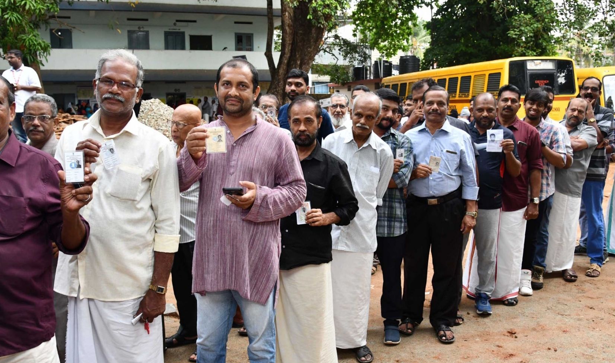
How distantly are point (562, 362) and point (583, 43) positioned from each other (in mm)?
16877

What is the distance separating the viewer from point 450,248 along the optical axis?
4.81 m

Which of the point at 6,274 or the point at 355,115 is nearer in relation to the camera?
the point at 6,274

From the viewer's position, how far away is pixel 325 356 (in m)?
3.91

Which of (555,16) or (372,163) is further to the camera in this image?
(555,16)

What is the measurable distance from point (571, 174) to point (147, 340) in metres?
5.28

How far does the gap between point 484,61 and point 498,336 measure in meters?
23.1

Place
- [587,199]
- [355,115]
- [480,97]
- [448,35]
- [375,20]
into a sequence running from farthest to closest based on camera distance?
[448,35], [375,20], [587,199], [480,97], [355,115]

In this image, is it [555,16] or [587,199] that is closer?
[587,199]

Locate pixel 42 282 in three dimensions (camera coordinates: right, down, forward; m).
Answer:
(-1.18, 0.45, 2.51)

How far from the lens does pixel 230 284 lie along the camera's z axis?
3205 millimetres

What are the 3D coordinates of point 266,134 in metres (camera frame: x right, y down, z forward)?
(-0.24, -0.28, 3.29)

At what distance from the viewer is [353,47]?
90.4 ft

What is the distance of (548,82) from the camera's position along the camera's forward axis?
17817 mm

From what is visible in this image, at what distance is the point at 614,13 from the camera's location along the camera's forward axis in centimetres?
1723

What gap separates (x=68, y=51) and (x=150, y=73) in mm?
3956

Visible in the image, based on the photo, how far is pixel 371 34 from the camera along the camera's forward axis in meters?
25.7

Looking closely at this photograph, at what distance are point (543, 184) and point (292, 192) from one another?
3.81m

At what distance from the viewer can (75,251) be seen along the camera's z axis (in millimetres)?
2610

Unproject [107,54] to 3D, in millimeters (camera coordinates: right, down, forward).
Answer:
(-1013, -640, 2847)

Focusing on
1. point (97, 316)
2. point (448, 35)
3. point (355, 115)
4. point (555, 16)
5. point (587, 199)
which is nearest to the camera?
point (97, 316)

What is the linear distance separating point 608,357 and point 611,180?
1226cm

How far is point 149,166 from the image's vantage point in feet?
9.38
